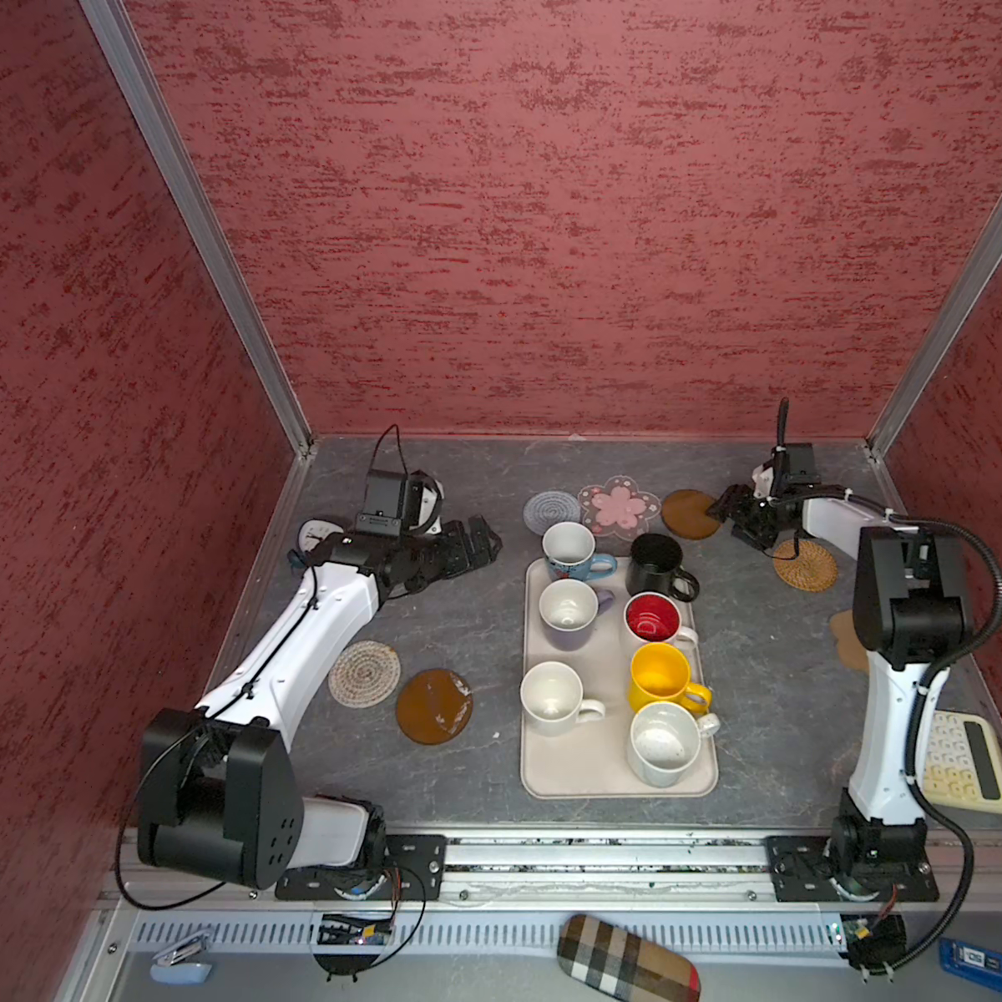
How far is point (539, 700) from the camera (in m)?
0.882
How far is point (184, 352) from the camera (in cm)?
89.5
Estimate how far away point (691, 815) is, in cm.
80.6
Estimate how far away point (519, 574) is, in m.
1.031
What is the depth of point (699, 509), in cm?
113.1
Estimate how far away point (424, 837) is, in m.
0.778
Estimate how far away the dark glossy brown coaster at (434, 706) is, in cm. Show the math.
Actual size ≈ 11.8 cm
Endpoints: (395, 706), (474, 706)
Apparent size = 474 - 395 = 79 px
Focal length ≈ 600 px
Depth = focal length × actual size / apparent size = 600 × 11.8 / 79 = 89.6 cm
